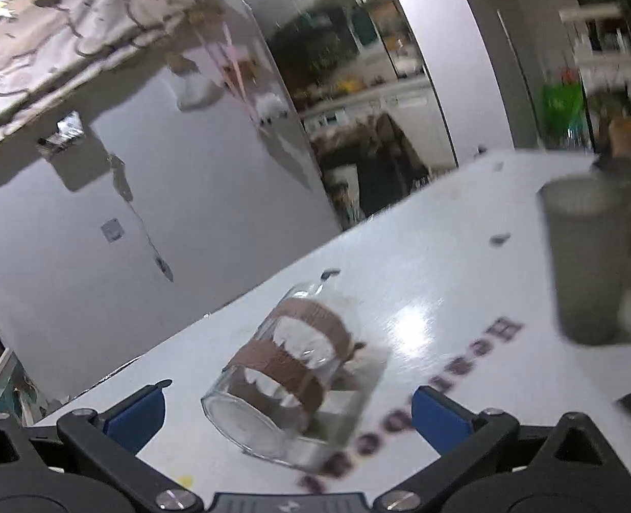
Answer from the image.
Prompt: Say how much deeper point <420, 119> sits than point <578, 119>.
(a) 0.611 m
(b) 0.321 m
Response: a

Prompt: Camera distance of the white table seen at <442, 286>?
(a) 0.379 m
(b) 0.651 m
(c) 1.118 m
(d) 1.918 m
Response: a

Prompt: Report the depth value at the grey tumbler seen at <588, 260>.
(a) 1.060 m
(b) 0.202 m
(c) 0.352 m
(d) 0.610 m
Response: b

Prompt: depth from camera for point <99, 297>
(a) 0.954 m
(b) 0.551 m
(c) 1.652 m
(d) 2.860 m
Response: a

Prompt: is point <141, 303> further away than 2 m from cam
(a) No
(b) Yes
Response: a

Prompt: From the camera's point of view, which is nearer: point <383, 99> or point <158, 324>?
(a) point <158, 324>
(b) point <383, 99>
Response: a

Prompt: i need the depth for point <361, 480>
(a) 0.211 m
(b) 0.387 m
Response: a

